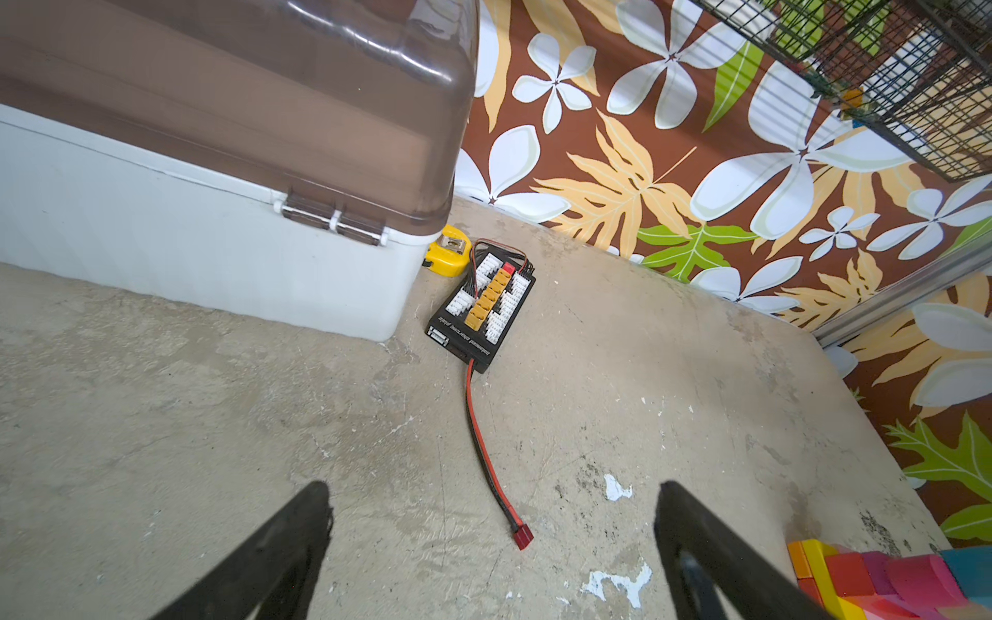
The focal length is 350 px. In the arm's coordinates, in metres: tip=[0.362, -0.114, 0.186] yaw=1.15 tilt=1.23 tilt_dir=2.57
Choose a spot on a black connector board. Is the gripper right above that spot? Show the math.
Black connector board: at (470, 343)
Spot straight below the gripper: (379, 583)
Gap right in the image ≈ 0.045 m
Gap up in the image ≈ 0.167 m
Image right, in the arm's axes = (cos(yaw), sin(yaw)) = (cos(1.15), sin(1.15)) = (0.408, 0.913)
Image up, in the arm's axes = (-sin(yaw), cos(yaw)) = (-0.913, 0.408)
Move = gap right * image right + gap up * image up = 0.045 * (0.408, 0.913) + 0.167 * (-0.913, 0.408) = (-0.134, 0.109) m
Goal = tip + move = (0.362, -0.114) + (-0.134, 0.109) = (0.228, -0.005) m
Distance to move = sqrt((-0.134)^2 + 0.109^2) = 0.173 m
Lined up (within 0.02 m)? 0.173 >= 0.02, so no
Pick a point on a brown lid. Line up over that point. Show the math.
Brown lid: at (315, 97)
Spot straight below the gripper: (379, 583)
Gap right in the image ≈ -0.088 m
Gap up in the image ≈ 0.141 m
Image right, in the arm's axes = (cos(yaw), sin(yaw)) = (cos(1.15), sin(1.15)) = (0.408, 0.913)
Image up, in the arm's axes = (-sin(yaw), cos(yaw)) = (-0.913, 0.408)
Move = gap right * image right + gap up * image up = -0.088 * (0.408, 0.913) + 0.141 * (-0.913, 0.408) = (-0.165, -0.023) m
Goal = tip + move = (0.362, -0.114) + (-0.165, -0.023) = (0.197, -0.137) m
Distance to move = sqrt((-0.165)^2 + (-0.023)^2) = 0.167 m
Lined up already (within 0.02 m)? 0.167 >= 0.02, so no
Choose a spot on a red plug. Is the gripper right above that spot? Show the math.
Red plug: at (521, 537)
Spot straight below the gripper: (379, 583)
Gap right in the image ≈ 0.095 m
Gap up in the image ≈ 0.027 m
Image right, in the arm's axes = (cos(yaw), sin(yaw)) = (cos(1.15), sin(1.15)) = (0.408, 0.913)
Image up, in the arm's axes = (-sin(yaw), cos(yaw)) = (-0.913, 0.408)
Move = gap right * image right + gap up * image up = 0.095 * (0.408, 0.913) + 0.027 * (-0.913, 0.408) = (0.014, 0.098) m
Goal = tip + move = (0.362, -0.114) + (0.014, 0.098) = (0.376, -0.016) m
Distance to move = sqrt(0.014^2 + 0.098^2) = 0.099 m
Lined up (within 0.02 m)? 0.099 >= 0.02, so no
